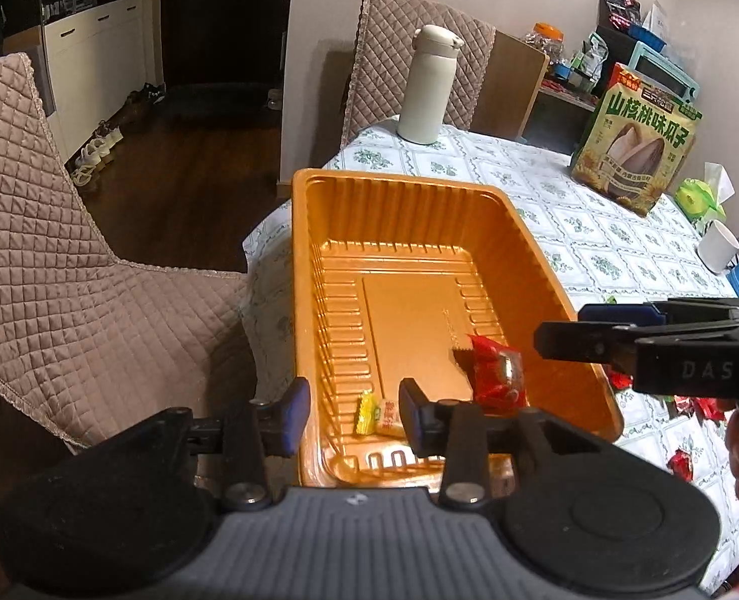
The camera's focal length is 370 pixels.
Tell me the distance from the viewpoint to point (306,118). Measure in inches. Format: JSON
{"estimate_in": 52.4}
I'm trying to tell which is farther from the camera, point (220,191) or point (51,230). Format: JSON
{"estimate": "point (220,191)"}
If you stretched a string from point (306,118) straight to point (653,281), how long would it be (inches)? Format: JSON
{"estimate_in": 51.6}
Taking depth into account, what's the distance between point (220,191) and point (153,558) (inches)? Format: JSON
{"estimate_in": 68.4}
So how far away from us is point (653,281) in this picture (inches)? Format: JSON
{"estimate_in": 17.2}
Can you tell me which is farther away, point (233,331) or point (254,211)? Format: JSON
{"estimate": "point (254,211)"}
